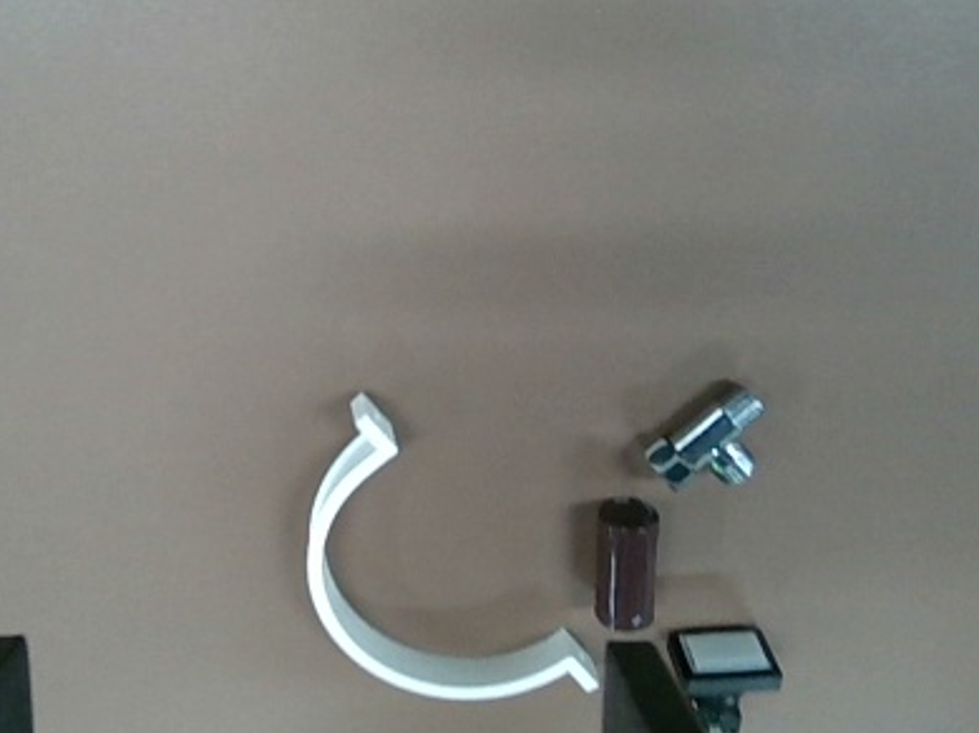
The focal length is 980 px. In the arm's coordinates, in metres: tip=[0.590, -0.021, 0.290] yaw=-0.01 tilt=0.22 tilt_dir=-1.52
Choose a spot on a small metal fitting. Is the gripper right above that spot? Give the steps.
Small metal fitting: at (703, 439)
Spot straight below the gripper: (344, 263)
Offset right in the picture ≈ 0.168 m
Offset up in the picture ≈ -0.086 m
Picture right, in the arm's axes = (cos(yaw), sin(yaw)) = (cos(-0.01), sin(-0.01)) = (1.000, -0.010)
Picture up, in the arm's axes = (-sin(yaw), cos(yaw)) = (0.010, 1.000)
Move = offset right × picture right + offset up × picture up = 0.168 × (1.000, -0.010) + (-0.086) × (0.010, 1.000) = (0.167, -0.088) m
Target = tip + move = (0.590, -0.021) + (0.167, -0.088) = (0.757, -0.109) m
Distance to move = √(0.167² + (-0.088)²) = 0.189 m
Lined up (within 0.02 m)? 0.189 ≥ 0.02, so no
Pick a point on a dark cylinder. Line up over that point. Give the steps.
Dark cylinder: at (630, 527)
Spot straight below the gripper: (344, 263)
Offset right in the picture ≈ 0.134 m
Offset up in the picture ≈ -0.130 m
Picture right, in the arm's axes = (cos(yaw), sin(yaw)) = (cos(-0.01), sin(-0.01)) = (1.000, -0.010)
Picture up, in the arm's axes = (-sin(yaw), cos(yaw)) = (0.010, 1.000)
Move = offset right × picture right + offset up × picture up = 0.134 × (1.000, -0.010) + (-0.130) × (0.010, 1.000) = (0.133, -0.131) m
Target = tip + move = (0.590, -0.021) + (0.133, -0.131) = (0.723, -0.152) m
Distance to move = √(0.133² + (-0.131)²) = 0.187 m
Lined up already (within 0.02 m)? 0.187 ≥ 0.02, so no
